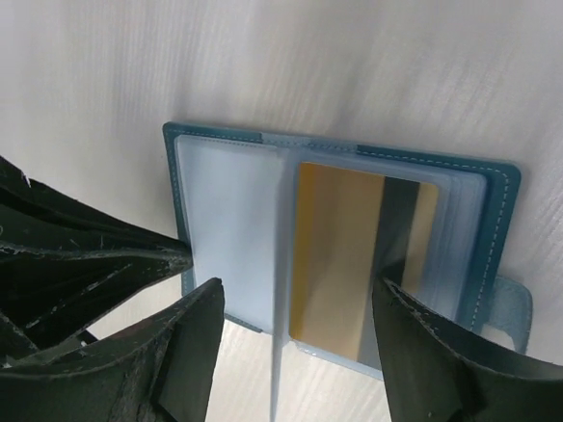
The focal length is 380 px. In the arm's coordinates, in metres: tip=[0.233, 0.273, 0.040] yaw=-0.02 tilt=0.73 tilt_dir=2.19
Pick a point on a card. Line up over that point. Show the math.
Card: pixel (362, 222)
Where the gripper would land: (319, 270)
Error right in the picture: about 0.020 m
Error up in the picture: about 0.024 m
Picture right, in the arm's axes = (cos(yaw), sin(yaw)) = (cos(-0.02), sin(-0.02)) = (1.000, -0.020)
Picture up, in the arm's axes = (-sin(yaw), cos(yaw)) = (0.020, 1.000)
Move = error right * picture right + error up * picture up = 0.020 * (1.000, -0.020) + 0.024 * (0.020, 1.000) = (0.020, 0.024) m
New position = tip + move = (0.233, 0.273) + (0.020, 0.024) = (0.253, 0.297) m
Length of the move = sqrt(0.020^2 + 0.024^2) = 0.031 m
Lined up before moving (within 0.02 m)? 0.031 >= 0.02, so no
